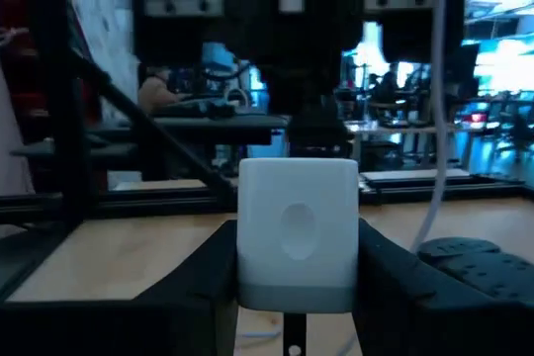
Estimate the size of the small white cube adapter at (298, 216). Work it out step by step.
Physical size ≈ 4.0 cm
Edges: (298, 158), (298, 311)
Size in the image = 311 - 158 = 153 px
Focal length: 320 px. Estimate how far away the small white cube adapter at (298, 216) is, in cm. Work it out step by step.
Distance = focal length * physical size / size in the image = 320 * 4.0 / 153 = 8.4 cm
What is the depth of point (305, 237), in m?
0.08
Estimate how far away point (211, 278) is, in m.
0.07
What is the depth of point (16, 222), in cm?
45.4
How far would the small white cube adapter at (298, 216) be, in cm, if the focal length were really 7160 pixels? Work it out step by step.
Distance = focal length * physical size / size in the image = 7160 * 4.0 / 153 = 187.2 cm
